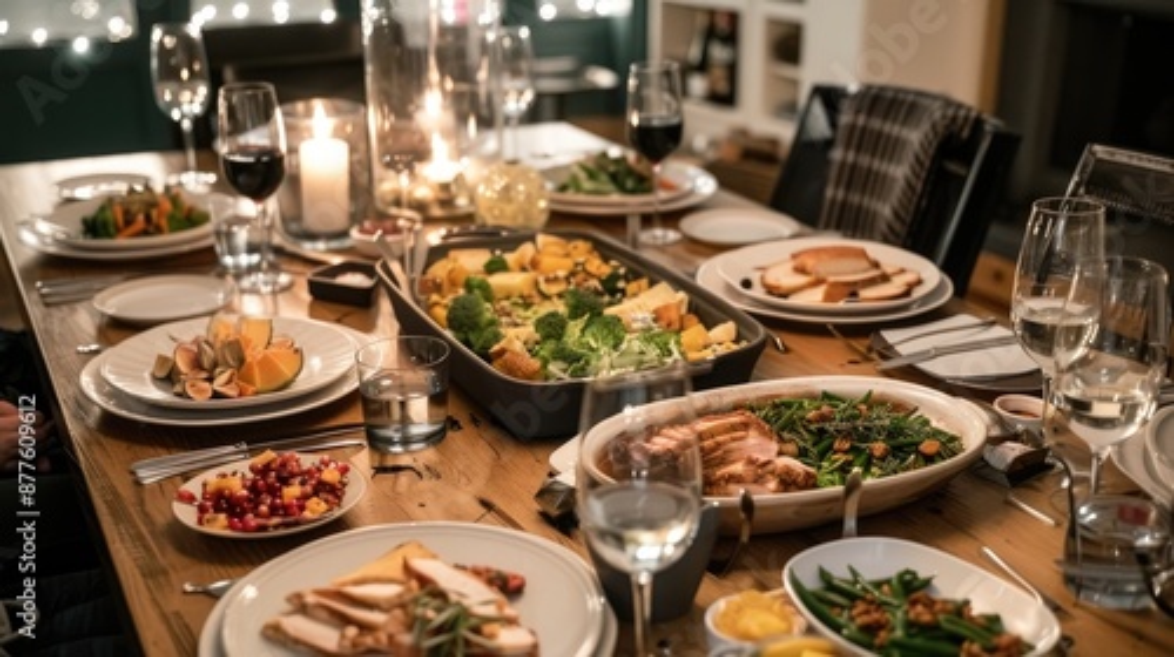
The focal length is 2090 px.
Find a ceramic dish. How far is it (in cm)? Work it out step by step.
Pixel: (830, 498)
Opposite edges: (552, 465), (984, 437)
Span in pixels = √((984 − 552)² + (465 − 437)²) = 433 px
Physical span ≈ 35.7 cm
Depth = focal length × physical span ÷ span in pixels = 2090 × 35.7 ÷ 433 = 172.3 cm
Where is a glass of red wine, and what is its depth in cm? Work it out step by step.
Pixel: (254, 172)
Opposite edges: (247, 83), (264, 292)
Span in pixels = √((264 − 247)² + (292 − 83)²) = 210 px
Physical span ≈ 23.5 cm
Depth = focal length × physical span ÷ span in pixels = 2090 × 23.5 ÷ 210 = 233.9 cm
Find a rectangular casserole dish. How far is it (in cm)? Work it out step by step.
Pixel: (567, 395)
Opposite edges: (402, 329), (764, 339)
Span in pixels = √((764 − 402)² + (339 − 329)²) = 362 px
Physical span ≈ 32.9 cm
Depth = focal length × physical span ÷ span in pixels = 2090 × 32.9 ÷ 362 = 189.9 cm
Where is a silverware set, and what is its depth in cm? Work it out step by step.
Pixel: (243, 451)
Opposite edges: (132, 472), (362, 428)
Span in pixels = √((362 − 132)² + (472 − 428)²) = 234 px
Physical span ≈ 20.8 cm
Depth = focal length × physical span ÷ span in pixels = 2090 × 20.8 ÷ 234 = 185.8 cm
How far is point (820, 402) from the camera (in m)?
1.877
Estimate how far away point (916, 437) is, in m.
1.802
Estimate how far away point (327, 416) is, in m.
1.992
